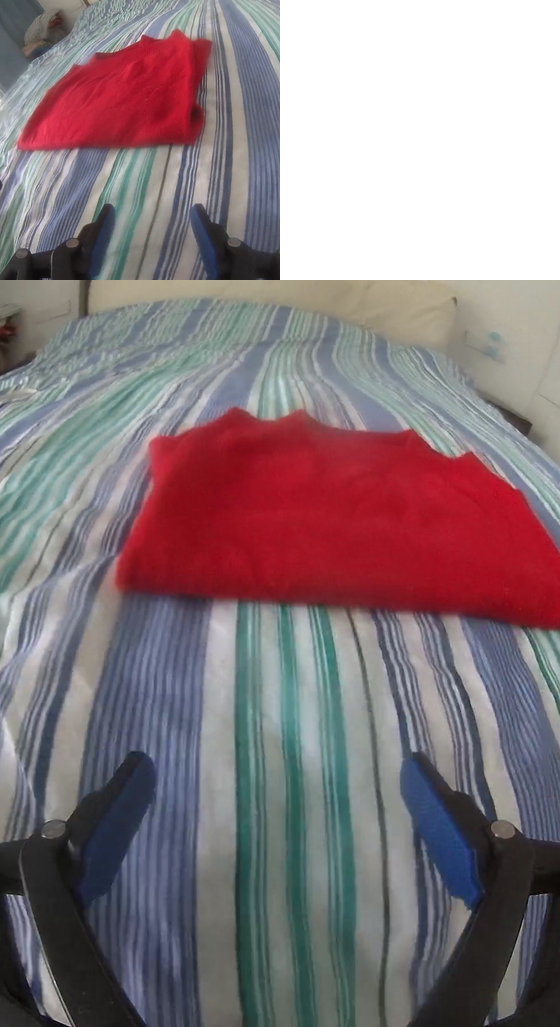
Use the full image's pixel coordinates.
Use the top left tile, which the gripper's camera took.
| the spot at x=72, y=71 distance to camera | 41cm. |
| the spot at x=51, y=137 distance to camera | 28cm. |
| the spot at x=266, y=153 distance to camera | 13cm. |
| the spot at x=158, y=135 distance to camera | 18cm. |
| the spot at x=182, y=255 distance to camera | 11cm. |
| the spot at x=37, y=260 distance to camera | 6cm. |
